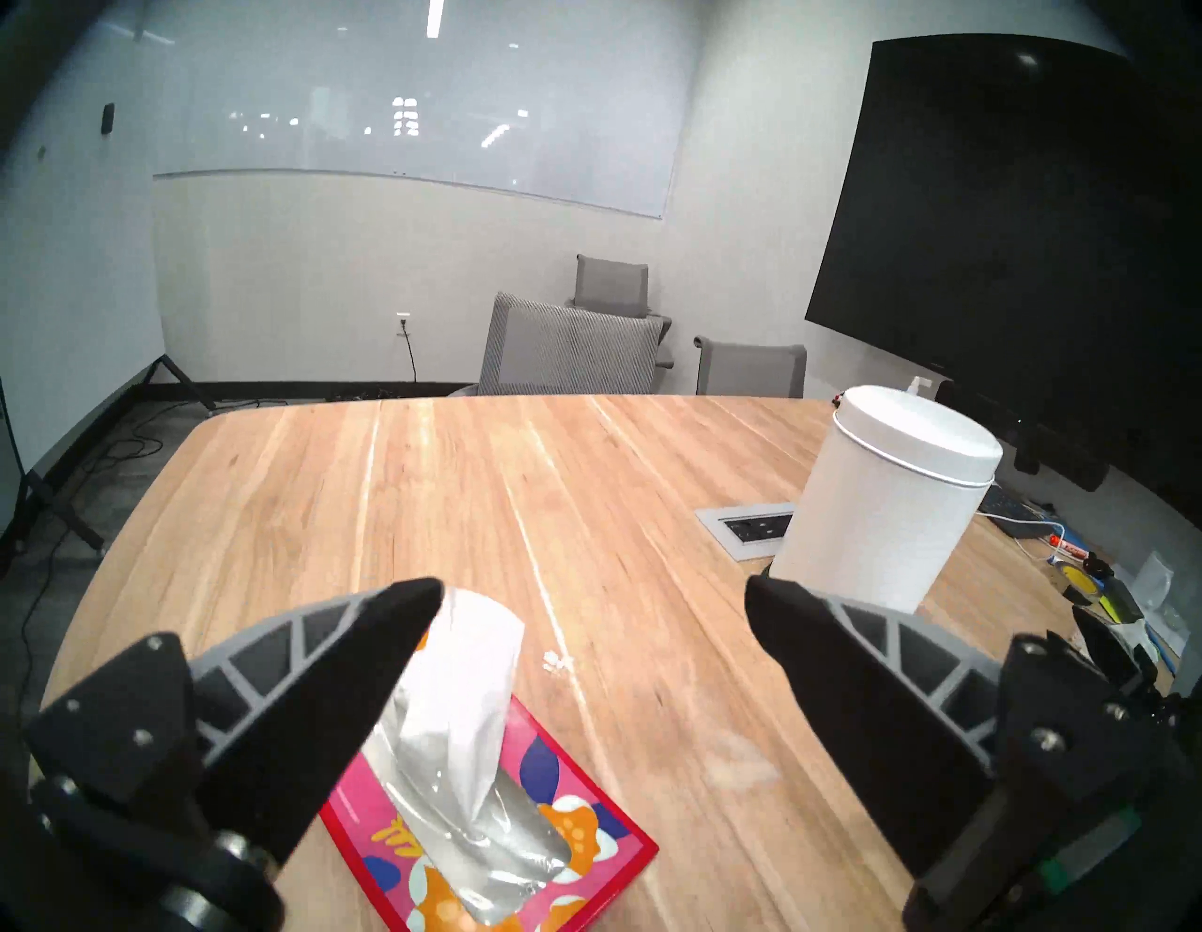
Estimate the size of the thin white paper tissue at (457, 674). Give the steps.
Actual size ≈ 10.2 cm
Edges: (434, 793), (473, 593)
Size in the image = √((473 - 434)² + (793 - 593)²) = 204 px
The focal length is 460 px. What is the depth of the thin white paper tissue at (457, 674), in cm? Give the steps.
Depth = focal length · actual size / size in the image = 460 · 10.2 / 204 = 23.0 cm
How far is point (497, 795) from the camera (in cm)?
21.0
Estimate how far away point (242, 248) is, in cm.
201.2
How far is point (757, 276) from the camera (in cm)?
197.5
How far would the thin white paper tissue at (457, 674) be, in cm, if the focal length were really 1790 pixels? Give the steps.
Depth = focal length · actual size / size in the image = 1790 · 10.2 / 204 = 89.5 cm
